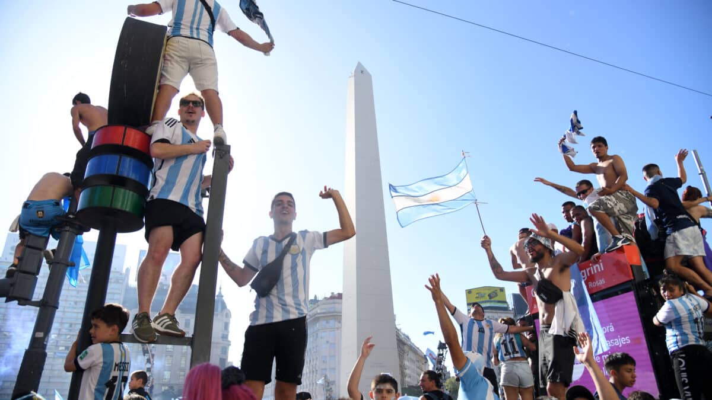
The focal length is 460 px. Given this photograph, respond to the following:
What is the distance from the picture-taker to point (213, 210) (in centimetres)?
223

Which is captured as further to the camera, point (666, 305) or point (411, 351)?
point (411, 351)

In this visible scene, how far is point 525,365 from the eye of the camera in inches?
186

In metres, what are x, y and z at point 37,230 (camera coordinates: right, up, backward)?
(-1.98, -0.19, -2.85)

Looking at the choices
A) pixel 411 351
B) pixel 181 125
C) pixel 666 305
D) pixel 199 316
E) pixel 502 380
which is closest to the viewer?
pixel 199 316

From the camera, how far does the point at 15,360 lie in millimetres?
33000

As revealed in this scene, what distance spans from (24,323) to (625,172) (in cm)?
4091

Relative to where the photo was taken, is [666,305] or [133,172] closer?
[133,172]

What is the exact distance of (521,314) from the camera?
184ft

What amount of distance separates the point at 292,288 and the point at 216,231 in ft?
2.44

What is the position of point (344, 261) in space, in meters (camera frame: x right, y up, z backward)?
(-0.40, -2.09, -15.70)

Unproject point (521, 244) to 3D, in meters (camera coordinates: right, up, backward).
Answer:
(2.00, -0.54, -5.56)

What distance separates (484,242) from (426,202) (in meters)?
4.94

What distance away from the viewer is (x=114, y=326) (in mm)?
2086

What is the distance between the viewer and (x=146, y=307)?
2094mm

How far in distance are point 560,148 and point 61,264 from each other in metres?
6.22

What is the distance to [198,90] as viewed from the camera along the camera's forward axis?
311 cm

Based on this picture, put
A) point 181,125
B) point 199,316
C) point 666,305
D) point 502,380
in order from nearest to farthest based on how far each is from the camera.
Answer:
point 199,316 → point 181,125 → point 666,305 → point 502,380

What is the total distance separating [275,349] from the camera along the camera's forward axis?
269cm

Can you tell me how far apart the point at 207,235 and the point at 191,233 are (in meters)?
0.18

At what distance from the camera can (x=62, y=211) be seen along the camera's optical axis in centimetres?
288

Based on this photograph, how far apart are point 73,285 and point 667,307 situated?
4631 millimetres
